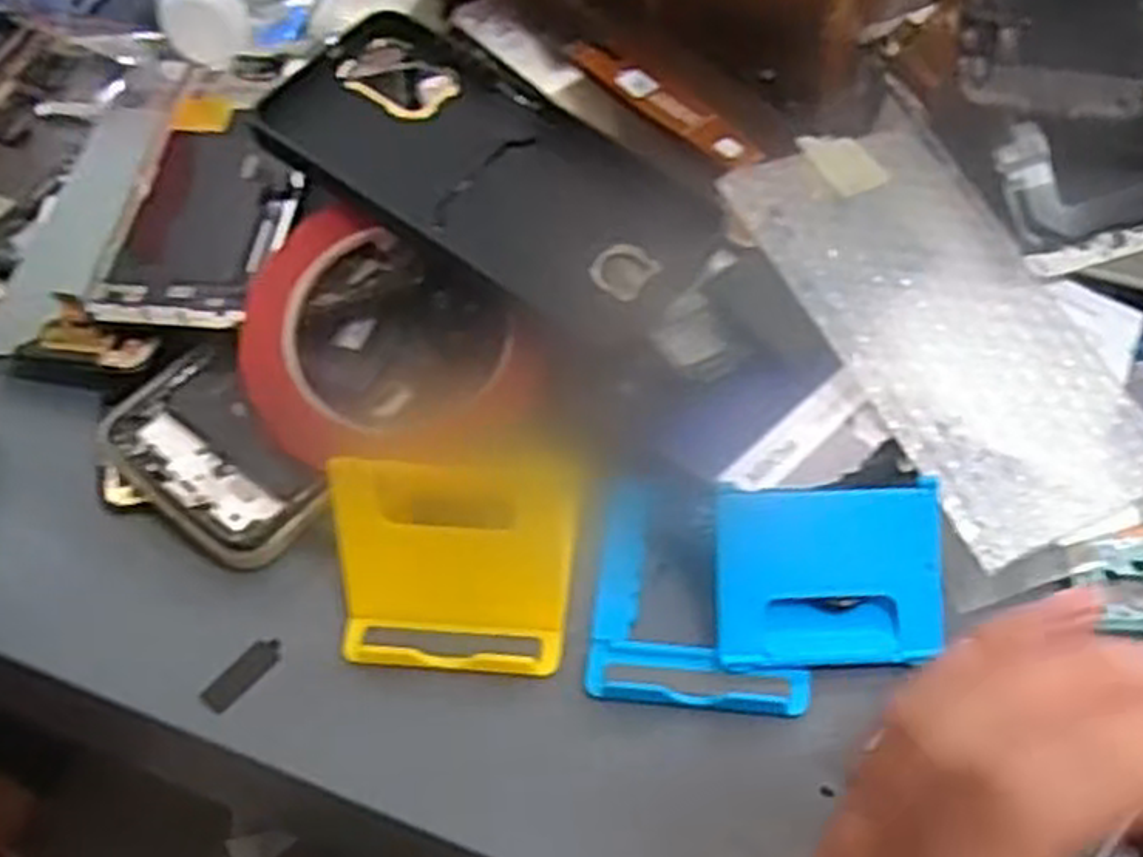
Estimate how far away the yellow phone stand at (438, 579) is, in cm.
35.3
